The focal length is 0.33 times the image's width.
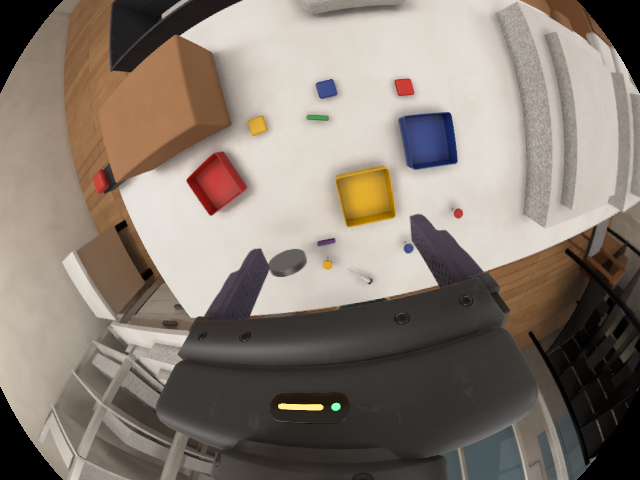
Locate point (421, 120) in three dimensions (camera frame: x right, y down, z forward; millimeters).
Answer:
(269, -317, 456)

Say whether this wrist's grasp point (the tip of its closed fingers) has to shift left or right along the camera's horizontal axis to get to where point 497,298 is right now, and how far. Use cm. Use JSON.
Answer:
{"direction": "right", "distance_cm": 5.6}

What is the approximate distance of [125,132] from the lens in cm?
33.2

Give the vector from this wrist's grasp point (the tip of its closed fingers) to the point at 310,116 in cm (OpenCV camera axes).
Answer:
(-3.5, -31.1, 31.6)

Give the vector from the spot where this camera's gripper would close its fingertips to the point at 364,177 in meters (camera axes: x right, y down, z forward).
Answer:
(0.109, -0.171, 0.393)

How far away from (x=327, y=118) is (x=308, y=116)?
0.048 metres

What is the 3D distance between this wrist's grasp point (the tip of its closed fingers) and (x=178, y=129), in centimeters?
43.7

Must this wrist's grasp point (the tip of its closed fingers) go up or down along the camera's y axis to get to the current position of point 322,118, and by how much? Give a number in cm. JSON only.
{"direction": "up", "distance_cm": 30.5}

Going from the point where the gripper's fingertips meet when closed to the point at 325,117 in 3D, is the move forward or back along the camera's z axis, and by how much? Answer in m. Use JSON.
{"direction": "forward", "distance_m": 0.315}

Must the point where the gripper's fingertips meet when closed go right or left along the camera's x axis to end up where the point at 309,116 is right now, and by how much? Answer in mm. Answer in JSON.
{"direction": "left", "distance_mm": 37}

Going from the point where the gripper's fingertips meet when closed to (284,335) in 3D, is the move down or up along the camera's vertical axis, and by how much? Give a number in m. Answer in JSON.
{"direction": "down", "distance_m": 0.027}

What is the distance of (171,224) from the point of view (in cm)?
65.5

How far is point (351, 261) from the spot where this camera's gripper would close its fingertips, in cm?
53.4

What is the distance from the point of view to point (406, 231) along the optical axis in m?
0.612

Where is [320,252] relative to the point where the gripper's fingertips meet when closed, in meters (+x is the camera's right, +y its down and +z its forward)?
(-0.010, 0.036, 0.514)

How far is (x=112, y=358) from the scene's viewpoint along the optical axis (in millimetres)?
1224

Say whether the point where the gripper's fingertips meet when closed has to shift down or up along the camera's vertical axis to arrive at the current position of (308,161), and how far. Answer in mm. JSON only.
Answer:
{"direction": "up", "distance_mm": 212}

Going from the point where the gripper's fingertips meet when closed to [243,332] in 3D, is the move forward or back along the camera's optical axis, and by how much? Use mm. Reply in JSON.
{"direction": "back", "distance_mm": 87}
